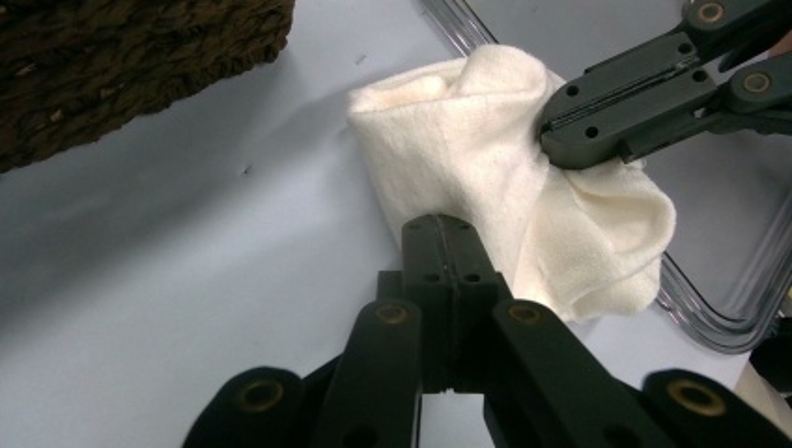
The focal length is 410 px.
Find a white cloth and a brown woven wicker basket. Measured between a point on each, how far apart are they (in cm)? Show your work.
White cloth: pixel (576, 226), depth ≈ 10.6 cm
Brown woven wicker basket: pixel (105, 58), depth ≈ 8.0 cm
Difference in the image plane ≈ 11.1 cm
Depth difference = 10.6 - 8.0 = 2.6 cm
Distance = sqrt(difference in the image plane^2 + depth difference^2) = sqrt(11.1^2 + 2.6^2) = 11.4 cm
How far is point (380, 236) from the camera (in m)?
0.118
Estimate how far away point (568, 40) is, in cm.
16.9
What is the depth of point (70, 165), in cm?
9.5
